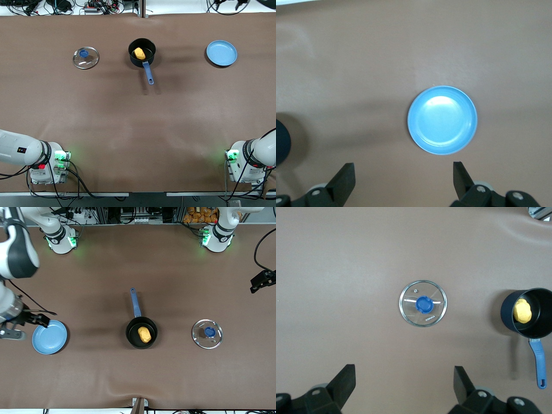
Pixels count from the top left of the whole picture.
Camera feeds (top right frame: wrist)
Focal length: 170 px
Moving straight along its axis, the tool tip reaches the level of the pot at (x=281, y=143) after 27.5 cm.
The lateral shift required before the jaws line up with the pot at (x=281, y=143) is 34.3 cm left.
